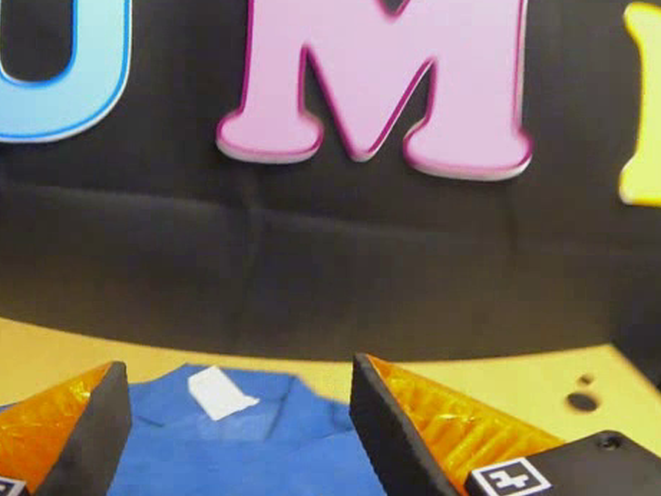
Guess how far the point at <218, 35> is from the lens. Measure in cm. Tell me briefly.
The depth of the point at <218, 35> is 48.1 cm.
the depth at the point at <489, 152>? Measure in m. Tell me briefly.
The point at <489, 152> appears at a camera distance of 0.558 m.
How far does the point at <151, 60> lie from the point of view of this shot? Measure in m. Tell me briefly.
The z-distance from the camera to the point at <151, 60> is 0.484 m.
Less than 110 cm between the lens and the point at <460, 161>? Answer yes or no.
yes
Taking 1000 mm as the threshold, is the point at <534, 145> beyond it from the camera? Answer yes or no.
no
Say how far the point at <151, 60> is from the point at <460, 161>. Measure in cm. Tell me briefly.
The Euclidean distance from the point at <151, 60> to the point at <460, 161> measures 41.4 cm.
